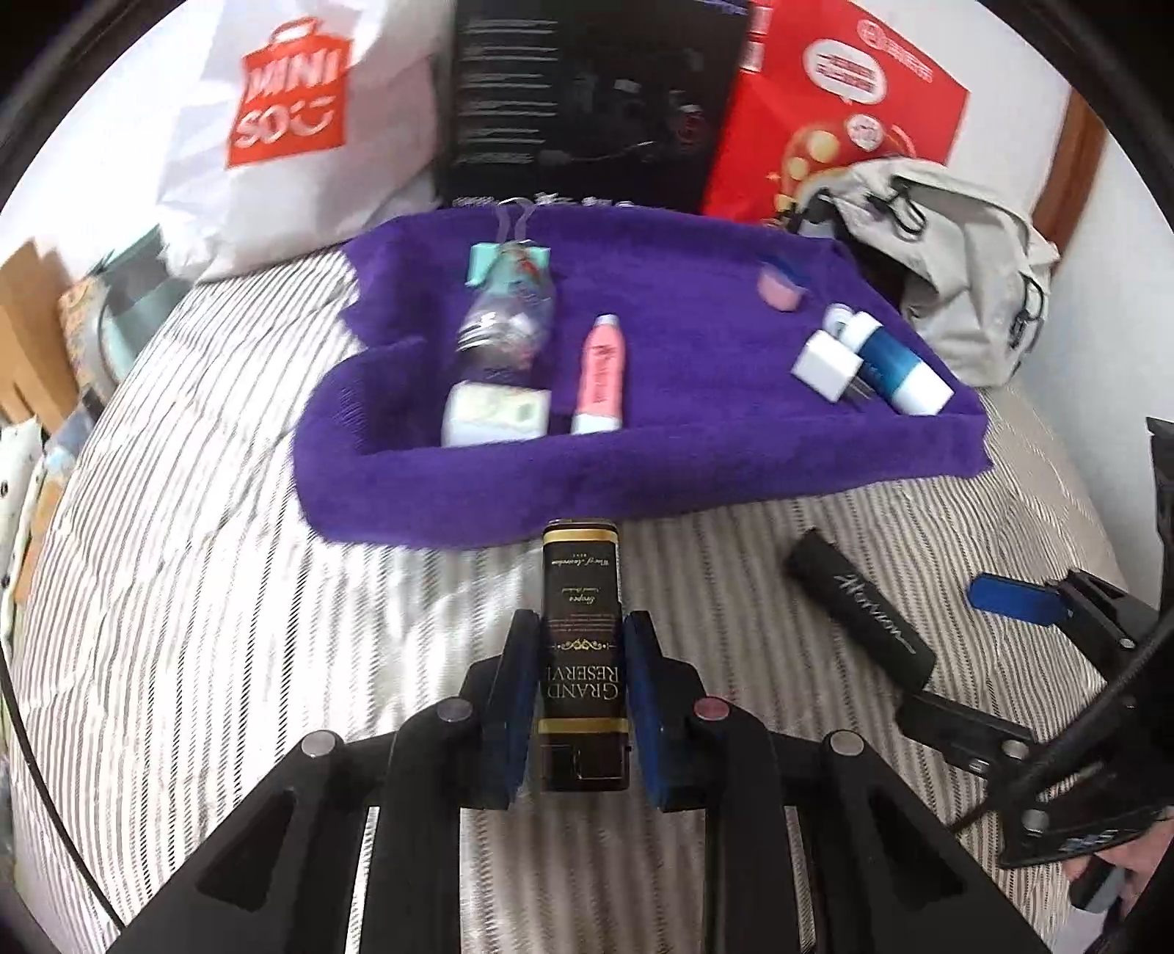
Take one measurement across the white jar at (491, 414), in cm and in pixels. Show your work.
True size ~ 3.4 cm
Edges: (444, 414), (549, 414)
Size in pixels = 549 - 444 = 105 px
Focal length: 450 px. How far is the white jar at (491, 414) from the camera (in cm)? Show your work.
Distance = focal length * true size / size in pixels = 450 * 3.4 / 105 = 14.6 cm
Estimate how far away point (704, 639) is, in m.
0.14
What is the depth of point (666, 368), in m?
0.20
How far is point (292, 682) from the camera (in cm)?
11.3
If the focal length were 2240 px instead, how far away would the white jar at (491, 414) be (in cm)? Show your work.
Distance = focal length * true size / size in pixels = 2240 * 3.4 / 105 = 72.5 cm
